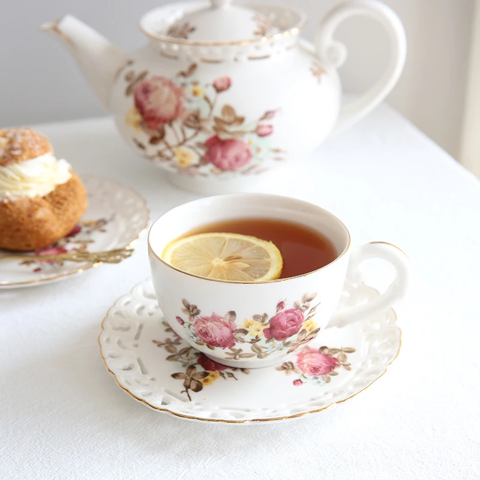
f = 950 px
What's the real length of the saucer at x=237, y=387, longest dimension?
A) 0.061 metres
B) 0.288 metres
C) 0.132 metres
D) 0.028 metres
-> C
Judging by the image, how wide do you think the teacup at x=261, y=302 is?
A) 0.043 metres
B) 0.024 metres
C) 0.079 metres
-> C
For a 0.05 metres opening, is the teapot spout narrow enough?
A) No
B) Yes
-> B
the depth at the teacup at x=261, y=302?
A) 0.740 metres
B) 0.419 metres
-> B
